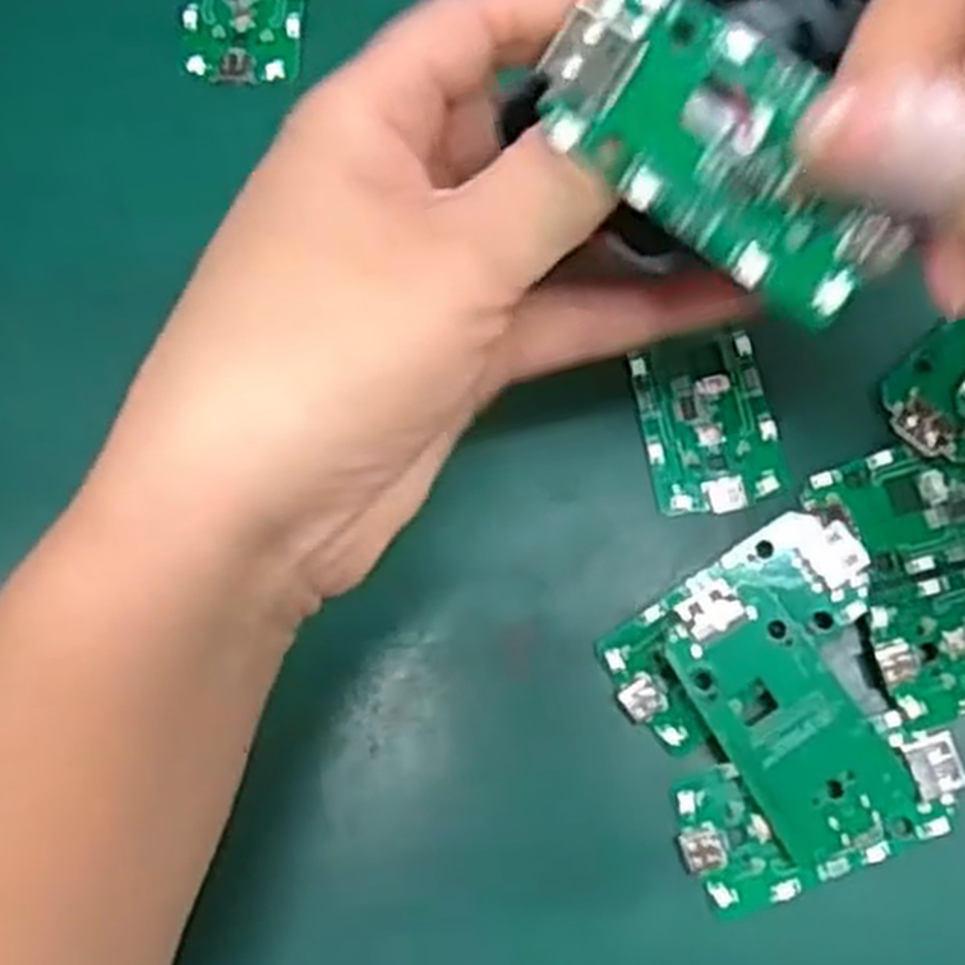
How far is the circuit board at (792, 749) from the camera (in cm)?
27.3
